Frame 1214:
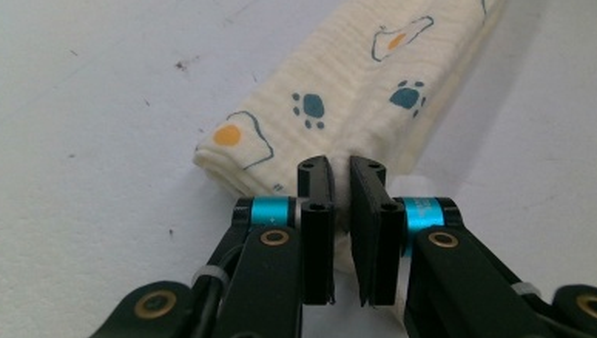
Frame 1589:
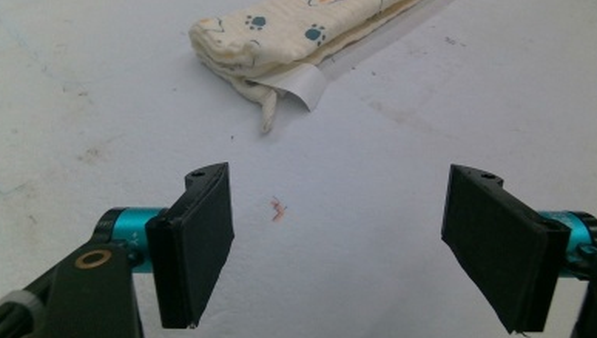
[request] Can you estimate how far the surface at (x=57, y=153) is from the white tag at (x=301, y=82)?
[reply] Approximately 5.5 inches.
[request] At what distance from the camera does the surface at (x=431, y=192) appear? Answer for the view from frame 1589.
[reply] Approximately 6.5 inches.
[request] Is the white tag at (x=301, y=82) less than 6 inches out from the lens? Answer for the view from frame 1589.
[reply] No.
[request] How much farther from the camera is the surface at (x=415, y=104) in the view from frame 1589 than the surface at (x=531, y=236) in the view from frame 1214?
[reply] 3.1 inches.
